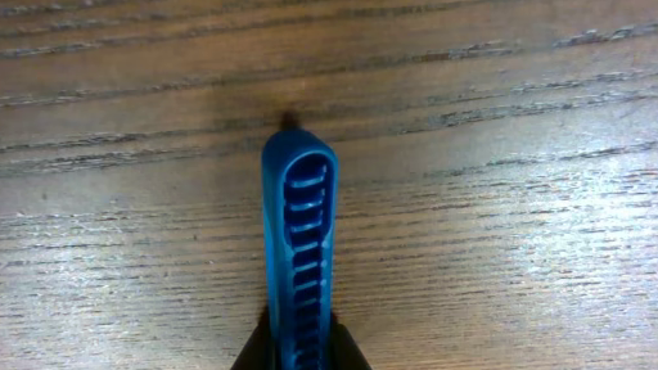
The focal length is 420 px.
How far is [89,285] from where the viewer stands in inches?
3.27

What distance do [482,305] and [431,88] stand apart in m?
0.05

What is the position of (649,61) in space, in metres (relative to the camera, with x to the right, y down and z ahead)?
(0.052, -0.020, 0.071)

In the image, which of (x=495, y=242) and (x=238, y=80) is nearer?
(x=238, y=80)

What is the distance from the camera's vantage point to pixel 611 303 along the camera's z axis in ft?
0.32

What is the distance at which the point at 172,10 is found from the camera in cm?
6.1

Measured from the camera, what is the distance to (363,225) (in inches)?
3.22

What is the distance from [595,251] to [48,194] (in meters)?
0.11

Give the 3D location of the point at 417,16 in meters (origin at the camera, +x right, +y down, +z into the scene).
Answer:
(0.013, -0.025, 0.064)

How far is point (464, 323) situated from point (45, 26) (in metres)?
0.10

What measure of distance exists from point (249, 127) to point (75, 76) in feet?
0.09

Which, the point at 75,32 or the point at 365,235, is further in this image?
the point at 365,235

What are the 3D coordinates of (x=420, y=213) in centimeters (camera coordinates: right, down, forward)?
(1.8, 0.6, 8.2)

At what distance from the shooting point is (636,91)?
0.242 ft

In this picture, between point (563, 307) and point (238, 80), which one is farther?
point (563, 307)

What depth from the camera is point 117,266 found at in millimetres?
81

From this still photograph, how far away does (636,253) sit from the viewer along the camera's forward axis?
9.2 cm

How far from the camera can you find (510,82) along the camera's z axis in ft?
0.23

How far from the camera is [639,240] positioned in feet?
0.30
